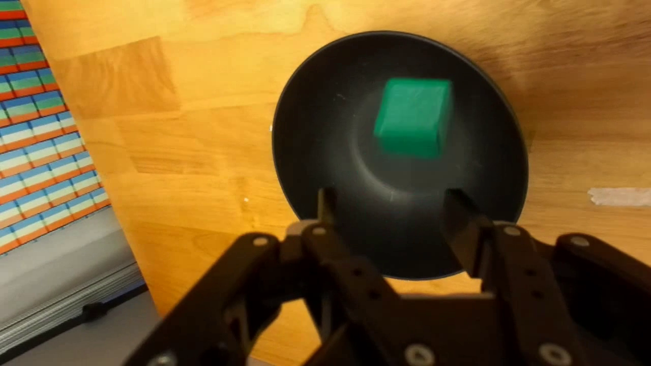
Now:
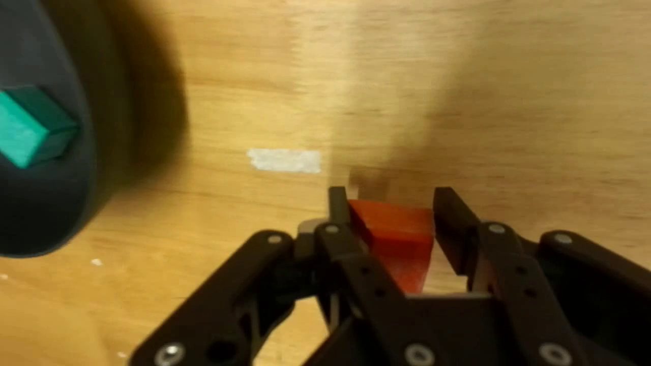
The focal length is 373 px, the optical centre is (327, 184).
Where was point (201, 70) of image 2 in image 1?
[553, 129]
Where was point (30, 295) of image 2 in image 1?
hidden
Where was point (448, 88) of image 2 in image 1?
out of view
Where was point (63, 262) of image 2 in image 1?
hidden
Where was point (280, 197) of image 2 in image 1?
[615, 227]
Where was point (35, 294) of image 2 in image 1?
hidden
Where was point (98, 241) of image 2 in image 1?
hidden
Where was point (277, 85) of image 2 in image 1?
[634, 136]
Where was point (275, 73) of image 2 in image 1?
[635, 127]
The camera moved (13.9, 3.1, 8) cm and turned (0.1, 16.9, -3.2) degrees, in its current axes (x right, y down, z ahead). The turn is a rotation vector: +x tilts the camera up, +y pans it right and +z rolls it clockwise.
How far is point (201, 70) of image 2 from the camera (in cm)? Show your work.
In image 1: (553, 129)
Lens distortion: small
Without the rotation = (553, 129) rotated by (-0.1, -16.9, 3.2) degrees = (424, 144)
Disparity in x = 424 - 201 = 223 px
Pixels from centre = 424 - 327 = 97 px
Depth = (focal length * move right - pixels from centre * move ahead) / disparity = (373 * 13.9 - 97 * 8) / 223 = (5184.7 - 776) / 223 = 4408.7 / 223 = 19.8 cm
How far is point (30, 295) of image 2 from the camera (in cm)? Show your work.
In image 1: hidden, so can't triangulate
Depth: about 32.2 cm
